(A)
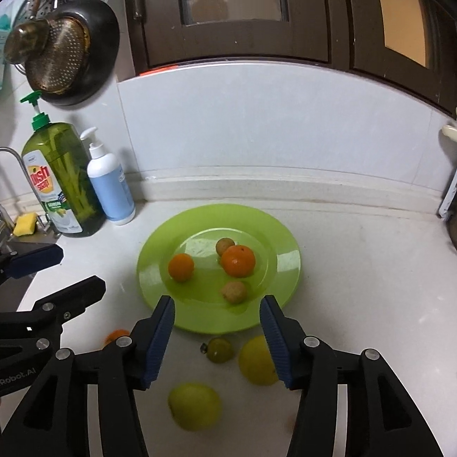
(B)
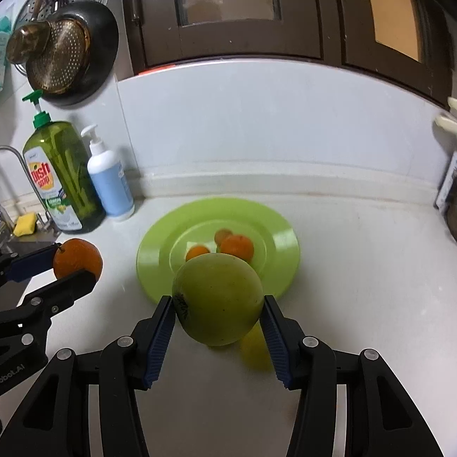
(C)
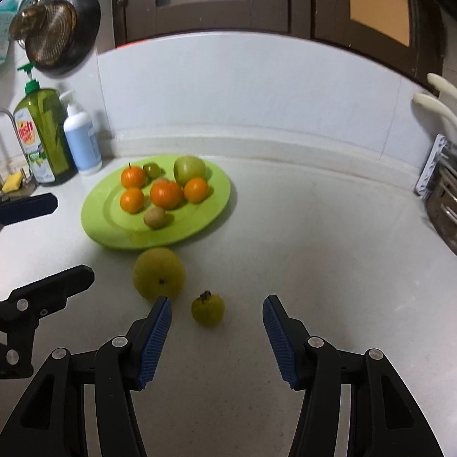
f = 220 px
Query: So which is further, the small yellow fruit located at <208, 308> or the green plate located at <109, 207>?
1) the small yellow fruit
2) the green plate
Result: 2) the green plate
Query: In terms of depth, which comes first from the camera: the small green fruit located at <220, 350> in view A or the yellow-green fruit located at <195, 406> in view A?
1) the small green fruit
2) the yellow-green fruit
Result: 2) the yellow-green fruit
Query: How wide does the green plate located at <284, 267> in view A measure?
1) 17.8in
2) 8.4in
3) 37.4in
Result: 2) 8.4in
